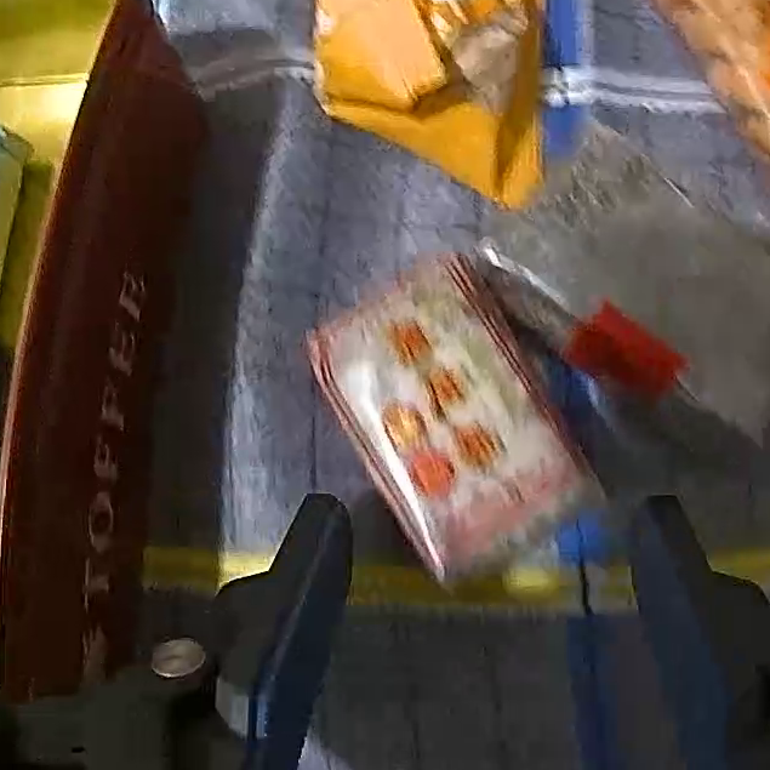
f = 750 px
(1) If the grey pack at <684, 312> were pushed sideways until it fit snugly against the orange pouch, which way would it travel in the photo, left or right?
Options: right | left
Solution: left
(2) If someone blew on the grey pack at <684, 312> from the side facing the middle of the photo, which way would it drift in the image, right or left?
Options: right | left
Solution: right
(3) If the photo is cropped starting at the upper edge, would the orange pouch be removed before the red-patterned pack at <465, 433>?
Options: yes | no
Solution: yes
